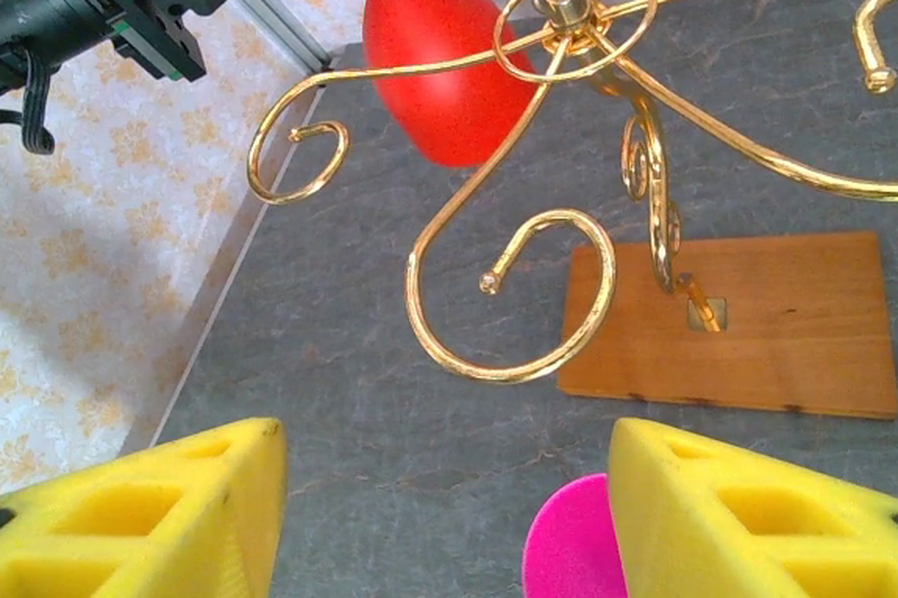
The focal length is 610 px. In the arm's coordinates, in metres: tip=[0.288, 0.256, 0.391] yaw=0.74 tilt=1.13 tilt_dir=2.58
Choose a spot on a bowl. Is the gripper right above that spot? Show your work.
Bowl: at (444, 106)
Going straight down, the gripper lands at: (762, 589)
Error right in the picture ≈ -0.060 m
Error up in the picture ≈ 0.191 m
Picture right, in the arm's axes = (cos(yaw), sin(yaw)) = (cos(0.74), sin(0.74)) = (0.738, 0.674)
Picture up, in the arm's axes = (-sin(yaw), cos(yaw)) = (-0.674, 0.738)
Move = error right * picture right + error up * picture up = -0.060 * (0.738, 0.674) + 0.191 * (-0.674, 0.738) = (-0.173, 0.101) m
Goal = tip + move = (0.288, 0.256) + (-0.173, 0.101) = (0.115, 0.357) m
Length of the move = sqrt((-0.173)^2 + 0.101^2) = 0.200 m
Lined up (within 0.02 m)? 0.200 >= 0.02, so no
